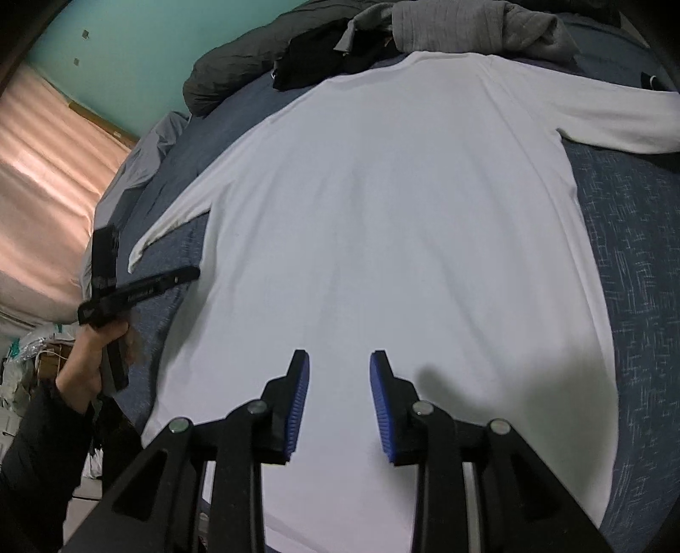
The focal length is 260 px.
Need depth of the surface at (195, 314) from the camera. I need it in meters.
approximately 0.319 m
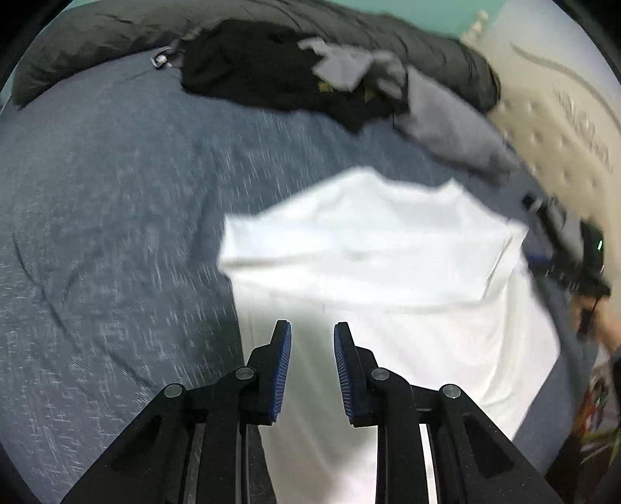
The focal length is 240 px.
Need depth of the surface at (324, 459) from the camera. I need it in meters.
approximately 0.129 m
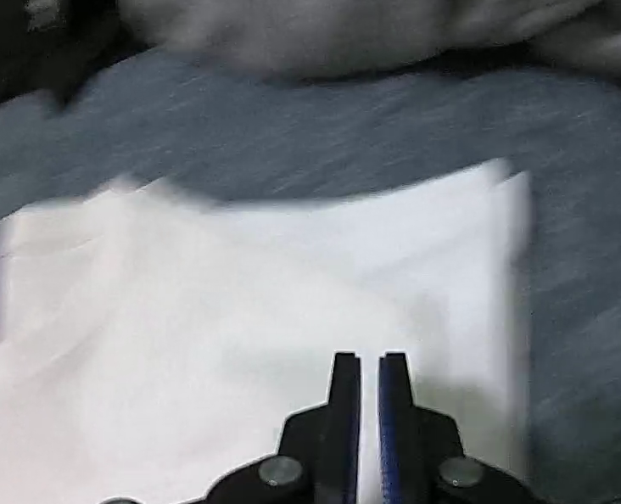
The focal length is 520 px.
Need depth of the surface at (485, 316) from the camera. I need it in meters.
approximately 0.167 m
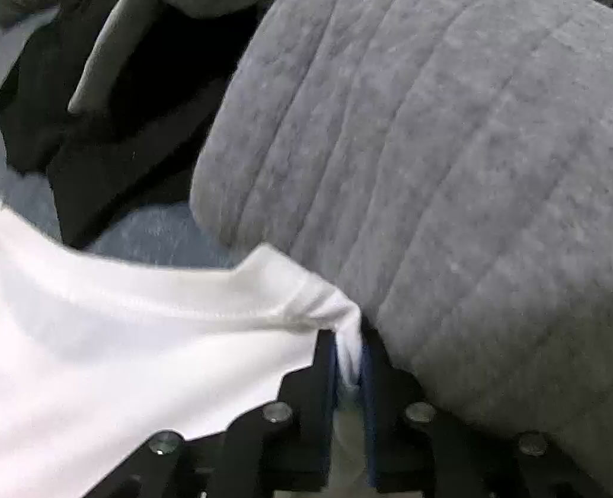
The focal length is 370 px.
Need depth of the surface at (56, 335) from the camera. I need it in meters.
approximately 0.154 m
